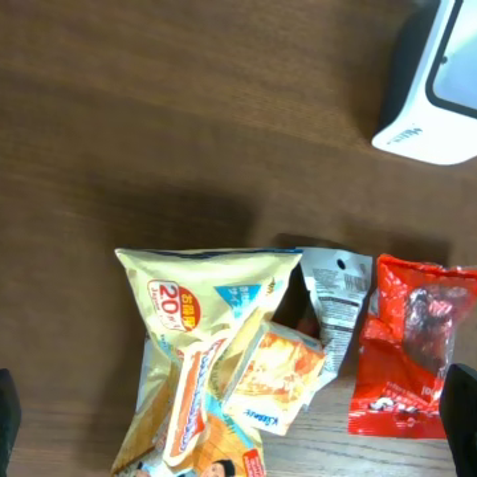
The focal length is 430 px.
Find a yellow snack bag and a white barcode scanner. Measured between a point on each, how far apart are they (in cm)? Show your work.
Yellow snack bag: at (282, 359), depth: about 30.7 cm
White barcode scanner: at (468, 41), depth: about 31.4 cm
Difference across the image: about 27.0 cm
Depth difference = 31.4 - 30.7 = 0.7 cm
Total distance = sqrt(difference across the image^2 + depth difference^2) = sqrt(27.0^2 + 0.7^2) = 27.0 cm
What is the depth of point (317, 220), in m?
0.375
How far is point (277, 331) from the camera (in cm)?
30.7
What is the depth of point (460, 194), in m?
0.405
